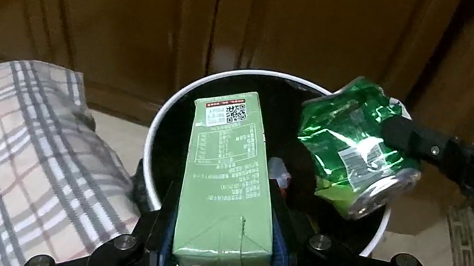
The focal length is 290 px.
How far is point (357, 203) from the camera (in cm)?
15.7
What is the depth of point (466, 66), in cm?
44.6
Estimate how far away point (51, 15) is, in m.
0.63
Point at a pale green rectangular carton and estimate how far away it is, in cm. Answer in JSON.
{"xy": [223, 229], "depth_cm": 8.7}
